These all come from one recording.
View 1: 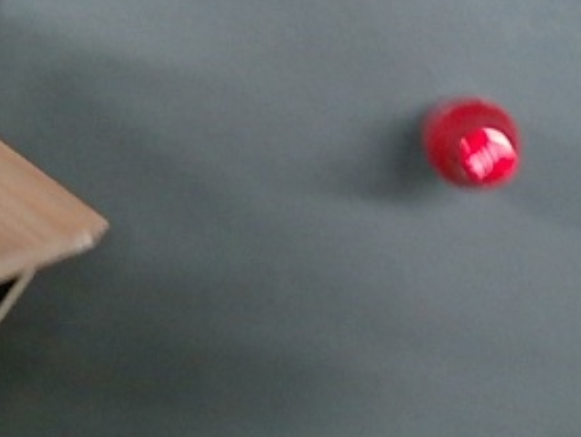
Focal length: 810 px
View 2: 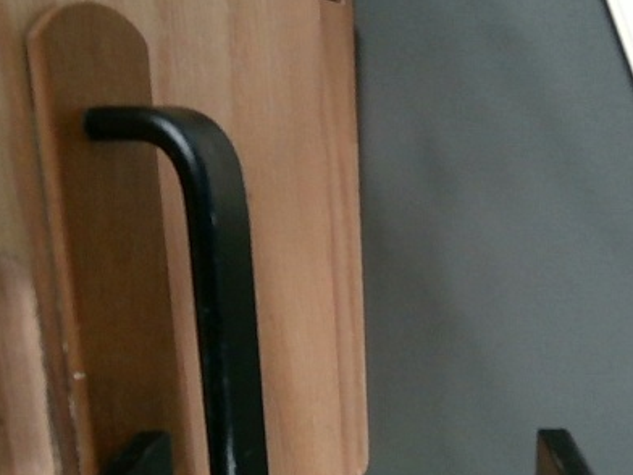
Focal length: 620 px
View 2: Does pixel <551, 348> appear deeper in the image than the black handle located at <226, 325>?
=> yes
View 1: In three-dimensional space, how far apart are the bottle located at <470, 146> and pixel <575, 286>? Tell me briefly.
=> The segment joining the bottle located at <470, 146> and pixel <575, 286> has a length of 22.8 centimeters.
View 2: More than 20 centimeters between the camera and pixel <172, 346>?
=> no
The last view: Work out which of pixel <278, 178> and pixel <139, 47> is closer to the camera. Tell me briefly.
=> Between pixel <139, 47> and pixel <278, 178>, the nearer to the camera turns out to be pixel <139, 47>.
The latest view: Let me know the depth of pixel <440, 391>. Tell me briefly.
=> From where the picture was taken, pixel <440, 391> is about 42.0 centimeters away.
